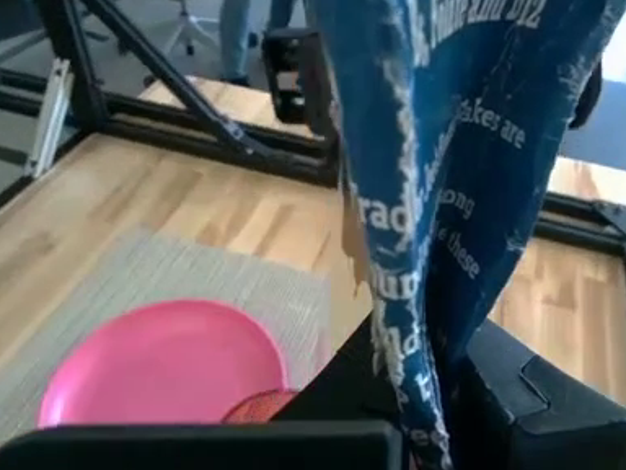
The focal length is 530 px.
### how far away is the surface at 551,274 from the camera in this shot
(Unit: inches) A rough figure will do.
Its depth is about 24 in.

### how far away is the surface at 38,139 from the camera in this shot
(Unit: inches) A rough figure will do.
Its depth is about 29 in.

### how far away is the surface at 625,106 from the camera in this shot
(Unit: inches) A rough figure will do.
Its depth is about 104 in.

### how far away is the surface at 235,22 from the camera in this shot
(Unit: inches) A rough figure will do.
Its depth is about 94 in.

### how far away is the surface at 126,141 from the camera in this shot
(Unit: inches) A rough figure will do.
Its depth is about 31 in.

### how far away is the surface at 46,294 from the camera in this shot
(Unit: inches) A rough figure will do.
Its depth is about 23 in.

